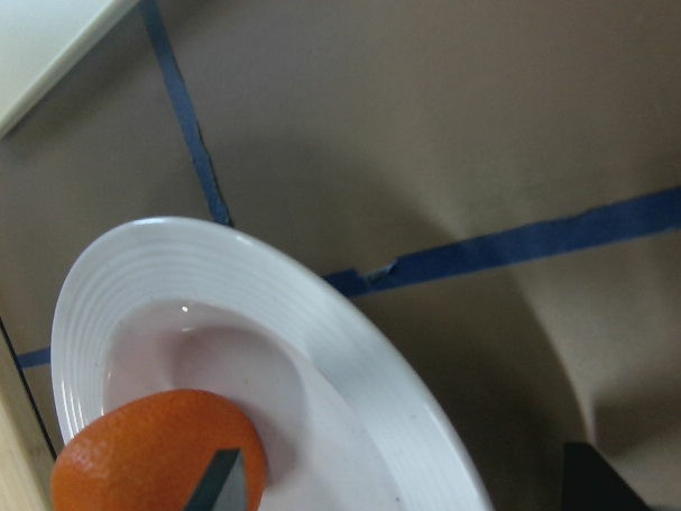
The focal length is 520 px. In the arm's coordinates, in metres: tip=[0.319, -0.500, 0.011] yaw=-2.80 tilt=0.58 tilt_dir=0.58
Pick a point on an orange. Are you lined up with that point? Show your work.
Orange: at (132, 466)
Spot straight below the gripper: (399, 457)
Error right in the image ≈ -0.072 m
Error up in the image ≈ -0.003 m
Image right, in the arm's axes = (cos(yaw), sin(yaw)) = (cos(-2.80), sin(-2.80)) = (-0.942, -0.335)
Image up, in the arm's axes = (-sin(yaw), cos(yaw)) = (0.335, -0.942)
Move = error right × image right + error up × image up = -0.072 × (-0.942, -0.335) + (-0.003) × (0.335, -0.942) = (0.067, 0.027) m
Goal = tip + move = (0.319, -0.500) + (0.067, 0.027) = (0.386, -0.473) m
Length of the move = √(0.067² + 0.027²) = 0.072 m
Lined up (within 0.02 m)? 0.072 ≥ 0.02, so no
